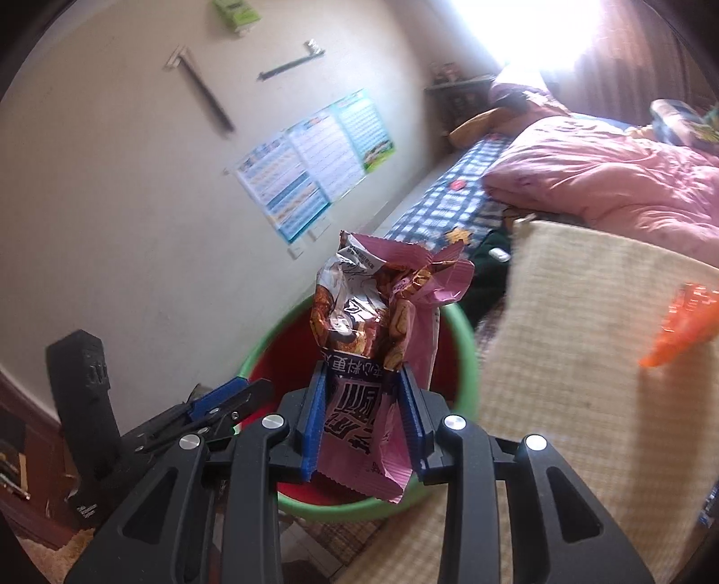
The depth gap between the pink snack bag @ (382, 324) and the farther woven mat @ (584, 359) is 2.7 in.
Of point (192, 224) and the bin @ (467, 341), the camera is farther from point (192, 224).
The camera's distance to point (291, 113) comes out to 51.8 in.
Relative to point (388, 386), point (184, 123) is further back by 33.0 in.
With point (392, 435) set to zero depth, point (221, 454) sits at -2.0 in.
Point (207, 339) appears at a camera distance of 54.4 in.
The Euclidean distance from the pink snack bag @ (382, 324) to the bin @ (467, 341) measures 4.5 in.
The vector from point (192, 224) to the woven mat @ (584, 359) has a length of 58.8 in.
